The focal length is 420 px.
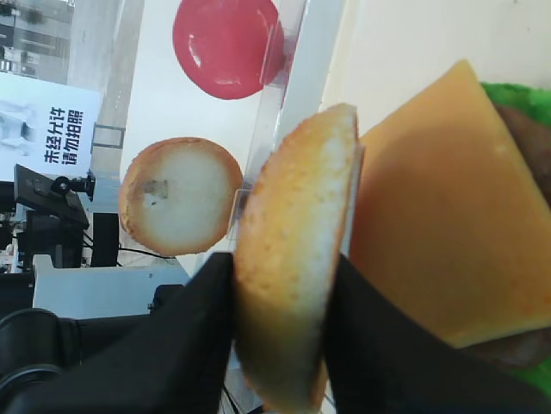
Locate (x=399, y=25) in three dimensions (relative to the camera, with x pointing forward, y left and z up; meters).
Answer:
(0.233, -0.067, 0.093)

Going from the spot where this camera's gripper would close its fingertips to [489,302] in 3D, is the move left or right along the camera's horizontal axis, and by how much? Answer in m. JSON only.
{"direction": "right", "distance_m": 0.065}

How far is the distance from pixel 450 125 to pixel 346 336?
0.09 metres

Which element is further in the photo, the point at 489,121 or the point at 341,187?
the point at 489,121

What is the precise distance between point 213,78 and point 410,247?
19.3 centimetres

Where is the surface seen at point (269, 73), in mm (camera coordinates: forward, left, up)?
(289, 6, 82)

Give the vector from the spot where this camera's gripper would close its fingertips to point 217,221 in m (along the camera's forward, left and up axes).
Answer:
(0.214, 0.048, 0.003)

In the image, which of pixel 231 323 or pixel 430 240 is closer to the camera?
pixel 231 323

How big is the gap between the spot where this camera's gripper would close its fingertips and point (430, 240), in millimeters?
61

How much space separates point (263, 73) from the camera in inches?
11.47

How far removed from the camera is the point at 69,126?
2.81m

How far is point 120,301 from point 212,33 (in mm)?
808

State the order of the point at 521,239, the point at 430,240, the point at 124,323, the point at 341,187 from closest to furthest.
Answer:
1. the point at 341,187
2. the point at 521,239
3. the point at 430,240
4. the point at 124,323

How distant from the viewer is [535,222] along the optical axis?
124mm

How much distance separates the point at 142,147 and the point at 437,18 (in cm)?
47.7

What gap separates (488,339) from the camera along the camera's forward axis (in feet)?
0.43

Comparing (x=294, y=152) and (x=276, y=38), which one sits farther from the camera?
(x=276, y=38)

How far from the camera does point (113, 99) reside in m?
4.30

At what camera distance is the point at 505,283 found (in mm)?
127

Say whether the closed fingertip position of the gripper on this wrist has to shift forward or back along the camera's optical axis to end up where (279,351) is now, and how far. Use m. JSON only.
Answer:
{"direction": "back", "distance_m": 0.027}

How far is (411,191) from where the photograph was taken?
0.516ft

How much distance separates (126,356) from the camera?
6.8 centimetres

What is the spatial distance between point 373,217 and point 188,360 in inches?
4.63

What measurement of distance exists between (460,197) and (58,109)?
10.005 ft

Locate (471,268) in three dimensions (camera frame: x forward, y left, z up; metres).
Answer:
(0.136, -0.062, -0.024)

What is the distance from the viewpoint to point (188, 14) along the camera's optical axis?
0.893 ft

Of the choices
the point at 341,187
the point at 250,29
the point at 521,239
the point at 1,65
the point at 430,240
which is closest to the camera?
the point at 341,187
